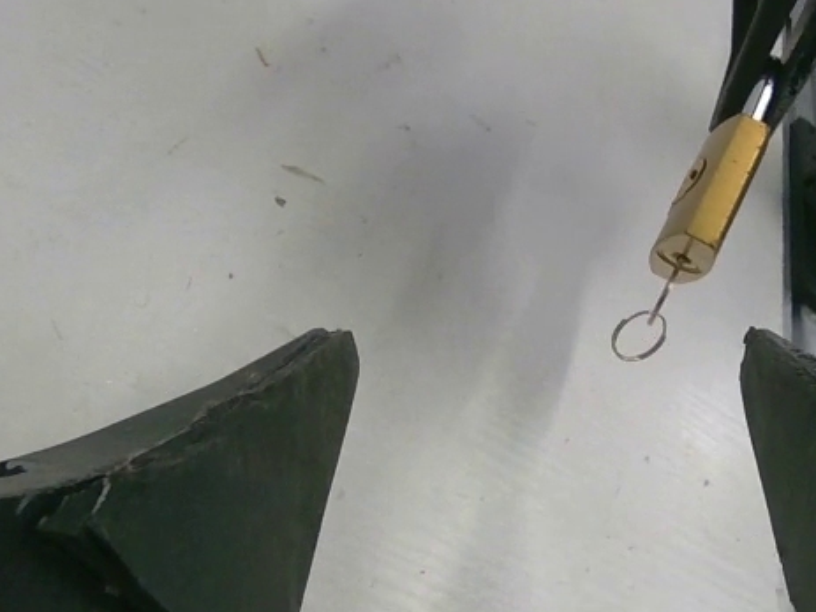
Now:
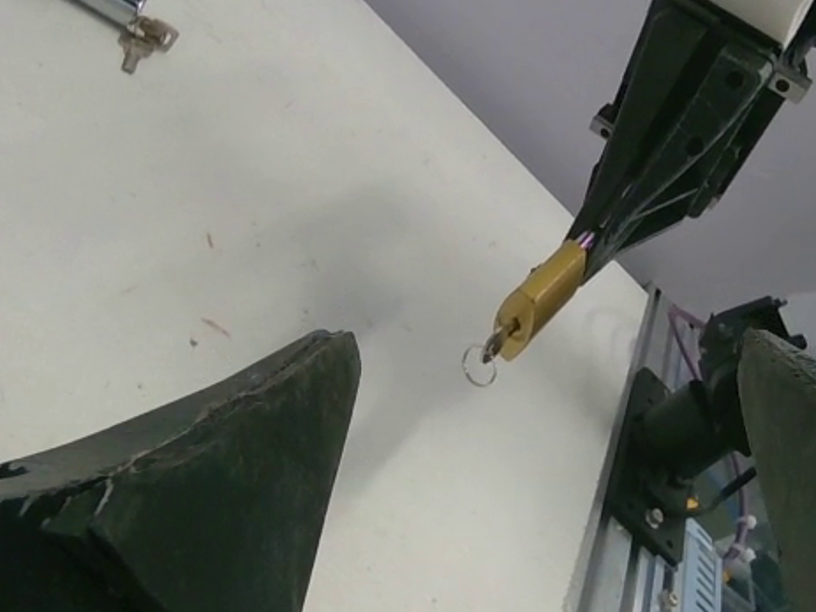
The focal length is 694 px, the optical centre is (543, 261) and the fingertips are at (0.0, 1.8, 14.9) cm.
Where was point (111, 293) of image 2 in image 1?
[155, 156]
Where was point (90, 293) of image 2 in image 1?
[127, 162]
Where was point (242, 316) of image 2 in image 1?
[332, 152]
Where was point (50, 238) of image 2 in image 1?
[47, 95]
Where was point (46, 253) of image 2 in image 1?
[49, 116]
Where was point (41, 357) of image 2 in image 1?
[89, 266]
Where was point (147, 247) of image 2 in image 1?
[182, 82]
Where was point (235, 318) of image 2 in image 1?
[324, 157]
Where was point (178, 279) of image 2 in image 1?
[236, 118]
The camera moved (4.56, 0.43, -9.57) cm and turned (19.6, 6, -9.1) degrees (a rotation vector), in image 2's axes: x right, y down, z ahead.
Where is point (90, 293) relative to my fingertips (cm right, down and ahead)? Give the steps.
Match in image 1: (127, 162)
Lens distortion: small
Corrected for the turn = (127, 162) rotated by (-19.6, -6, 9.1) degrees = (28, 327)
Parallax in x = 28 - 90 = -62 px
Pixels from centre = 28 - 543 = -515 px
Depth = (focal length * move right - pixels from centre * move ahead) / parallax = (694 * 4.56 - (-515) * (-9.57)) / (-62) = (3164.64 - 4928.55) / (-62) = -1763.91 / (-62) = 28.5 cm
Right of the camera: about -18.9 cm
Down from the camera: about 1.4 cm
From the fingertips = (right, down, depth) - fingertips = (-18.9, 1.4, 28.5) - (0.0, 1.8, 14.9) = (-18.9, -0.4, 13.6) cm
Between the fingers? no
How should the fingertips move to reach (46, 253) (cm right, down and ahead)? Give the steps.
Match in image 1: (49, 116)
Lens distortion: small
Corrected for the turn = (49, 116) rotated by (-19.6, -6, 9.1) degrees = (-38, 267)
Parallax in x = -38 - 46 = -84 px
Pixels from centre = -38 - 543 = -581 px
Depth = (focal length * move right - pixels from centre * move ahead) / parallax = (694 * 4.56 - (-581) * (-9.57)) / (-84) = (3164.64 - 5560.17) / (-84) = -2395.53 / (-84) = 28.5 cm
Right of the camera: about -20.7 cm
Down from the camera: about -0.3 cm
From the fingertips = (right, down, depth) - fingertips = (-20.7, -0.3, 28.5) - (0.0, 1.8, 14.9) = (-20.7, -2.1, 13.6) cm
Between the fingers? no
